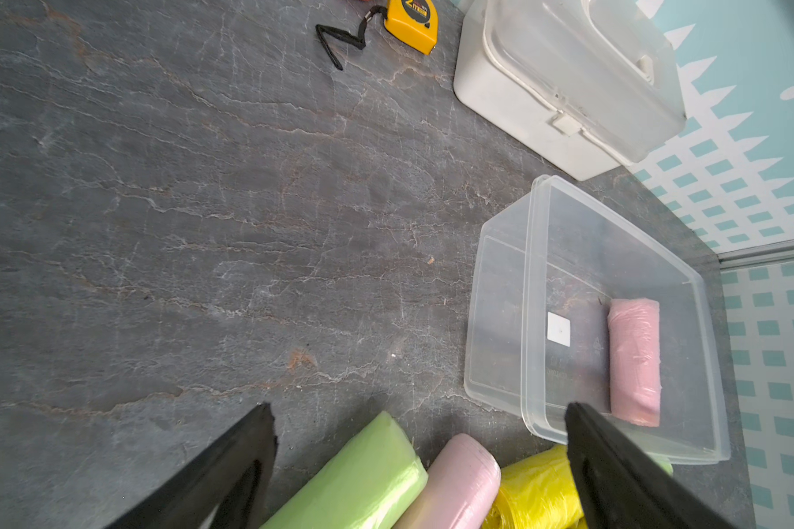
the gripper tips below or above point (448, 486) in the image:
above
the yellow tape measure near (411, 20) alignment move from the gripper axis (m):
left by 0.006 / up by 0.155
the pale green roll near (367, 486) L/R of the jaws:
left
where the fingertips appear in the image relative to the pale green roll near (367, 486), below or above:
above
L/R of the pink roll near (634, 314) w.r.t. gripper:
right
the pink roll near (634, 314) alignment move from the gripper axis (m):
right by 0.271 / down by 0.139
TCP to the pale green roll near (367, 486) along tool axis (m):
0.044
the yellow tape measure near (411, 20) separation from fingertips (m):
0.357
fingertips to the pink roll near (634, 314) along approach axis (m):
0.235
